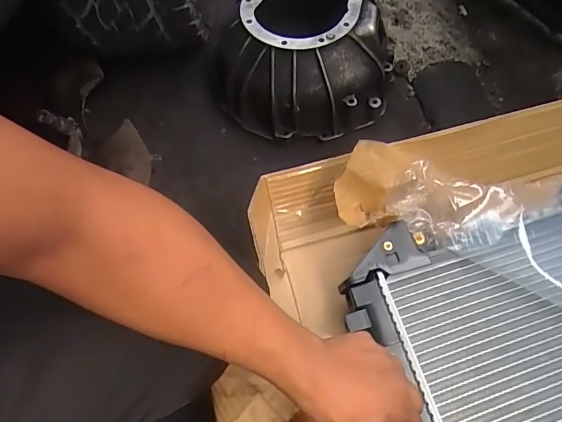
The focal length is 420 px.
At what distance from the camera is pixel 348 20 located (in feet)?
2.43

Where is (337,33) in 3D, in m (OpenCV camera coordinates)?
(0.102, -0.322, 0.733)

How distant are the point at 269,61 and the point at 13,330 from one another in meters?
0.57

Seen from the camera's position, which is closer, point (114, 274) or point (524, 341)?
point (114, 274)

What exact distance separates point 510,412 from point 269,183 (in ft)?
1.18

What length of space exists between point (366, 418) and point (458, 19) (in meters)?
0.92

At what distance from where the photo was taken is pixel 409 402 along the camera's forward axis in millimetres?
377

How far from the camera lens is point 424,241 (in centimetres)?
55.5

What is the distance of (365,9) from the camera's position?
753 mm

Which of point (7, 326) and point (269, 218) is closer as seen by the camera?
point (7, 326)

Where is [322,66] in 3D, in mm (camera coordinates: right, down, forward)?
(75, -263, 744)

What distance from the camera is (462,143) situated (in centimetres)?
55.6

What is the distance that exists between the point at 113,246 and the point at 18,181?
0.208 ft

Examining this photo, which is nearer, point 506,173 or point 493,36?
point 506,173

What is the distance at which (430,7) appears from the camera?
927 mm

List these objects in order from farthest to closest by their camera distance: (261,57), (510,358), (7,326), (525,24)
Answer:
(525,24)
(261,57)
(510,358)
(7,326)

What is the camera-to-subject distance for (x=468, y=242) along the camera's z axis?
19.75 inches

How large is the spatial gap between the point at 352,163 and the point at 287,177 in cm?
9.6

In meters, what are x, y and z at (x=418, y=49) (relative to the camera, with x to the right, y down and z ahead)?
(0.306, -0.358, 0.892)

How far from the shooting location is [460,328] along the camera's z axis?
475 millimetres

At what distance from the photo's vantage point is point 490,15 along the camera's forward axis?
971 millimetres

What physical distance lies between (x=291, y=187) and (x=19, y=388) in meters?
0.33

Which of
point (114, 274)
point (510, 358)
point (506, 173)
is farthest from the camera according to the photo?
point (506, 173)
